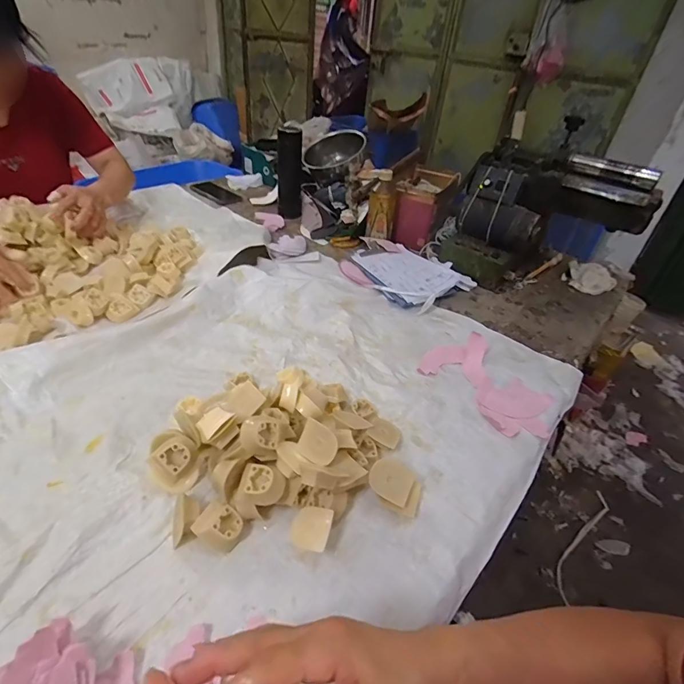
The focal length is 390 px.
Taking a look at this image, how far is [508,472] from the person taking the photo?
51.6 cm

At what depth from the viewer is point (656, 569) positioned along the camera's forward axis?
111.1 centimetres

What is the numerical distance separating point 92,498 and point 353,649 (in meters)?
0.346

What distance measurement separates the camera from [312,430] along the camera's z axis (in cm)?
44.6

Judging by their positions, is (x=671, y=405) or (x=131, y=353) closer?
(x=131, y=353)

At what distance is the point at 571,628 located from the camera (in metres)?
0.288

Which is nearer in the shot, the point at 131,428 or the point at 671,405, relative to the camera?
the point at 131,428

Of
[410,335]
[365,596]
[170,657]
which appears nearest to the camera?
[170,657]

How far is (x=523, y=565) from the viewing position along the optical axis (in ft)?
3.565

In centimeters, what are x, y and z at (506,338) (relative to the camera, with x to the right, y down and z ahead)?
(30.9, -0.6, 73.8)

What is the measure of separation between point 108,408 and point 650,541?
1.484 m

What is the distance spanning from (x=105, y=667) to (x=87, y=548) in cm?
11.2

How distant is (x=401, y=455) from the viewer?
1.707 feet

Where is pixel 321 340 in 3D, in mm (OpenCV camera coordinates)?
(-36, -2, 689)

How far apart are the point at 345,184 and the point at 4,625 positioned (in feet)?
3.472

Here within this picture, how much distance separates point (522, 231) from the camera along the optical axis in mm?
825

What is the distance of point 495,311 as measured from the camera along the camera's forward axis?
2.664 feet

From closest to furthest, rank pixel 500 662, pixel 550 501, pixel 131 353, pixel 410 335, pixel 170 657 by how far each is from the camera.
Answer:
pixel 500 662 → pixel 170 657 → pixel 131 353 → pixel 410 335 → pixel 550 501

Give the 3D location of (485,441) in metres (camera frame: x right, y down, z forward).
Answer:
(0.199, 0.138, 0.547)

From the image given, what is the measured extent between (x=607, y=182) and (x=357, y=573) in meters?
0.851

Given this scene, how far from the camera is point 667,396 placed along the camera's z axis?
67.00 inches

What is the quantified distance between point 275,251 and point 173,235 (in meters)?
0.235

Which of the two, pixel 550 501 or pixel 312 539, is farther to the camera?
pixel 550 501
